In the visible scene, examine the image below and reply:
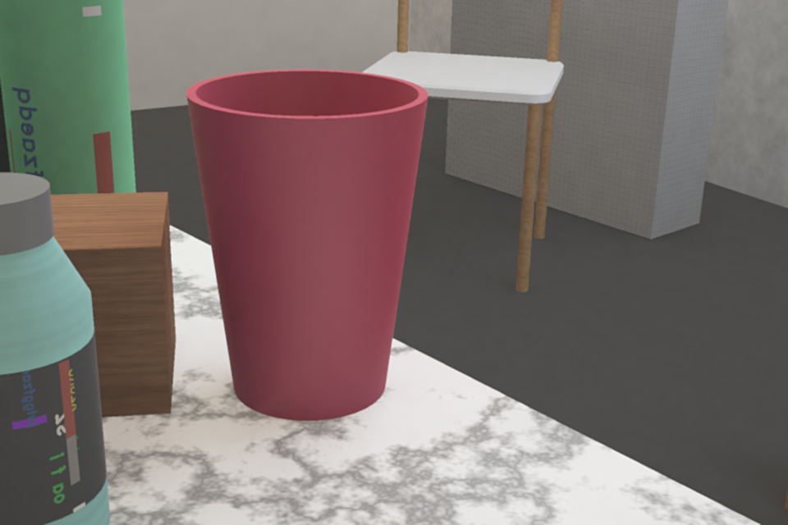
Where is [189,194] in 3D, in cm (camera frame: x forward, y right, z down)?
(303.7, -59.3, -19.8)

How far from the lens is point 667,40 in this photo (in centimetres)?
257.3

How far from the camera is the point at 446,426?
0.364m

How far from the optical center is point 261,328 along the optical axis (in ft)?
1.154

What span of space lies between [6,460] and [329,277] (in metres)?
0.116

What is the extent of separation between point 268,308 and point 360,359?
1.49 inches

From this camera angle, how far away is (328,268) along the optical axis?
0.339m

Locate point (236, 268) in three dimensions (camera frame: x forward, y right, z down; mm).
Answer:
(347, -52, 2)

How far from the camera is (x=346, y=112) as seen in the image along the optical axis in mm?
389

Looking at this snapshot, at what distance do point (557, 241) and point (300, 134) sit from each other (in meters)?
2.447

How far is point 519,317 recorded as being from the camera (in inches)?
88.90

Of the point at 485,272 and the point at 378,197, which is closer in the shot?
the point at 378,197

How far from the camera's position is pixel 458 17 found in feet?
10.163

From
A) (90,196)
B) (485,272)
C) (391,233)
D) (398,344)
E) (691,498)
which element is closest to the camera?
(691,498)

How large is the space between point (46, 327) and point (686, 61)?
100.31 inches

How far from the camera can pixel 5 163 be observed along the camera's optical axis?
509 millimetres

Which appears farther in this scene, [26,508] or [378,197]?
[378,197]
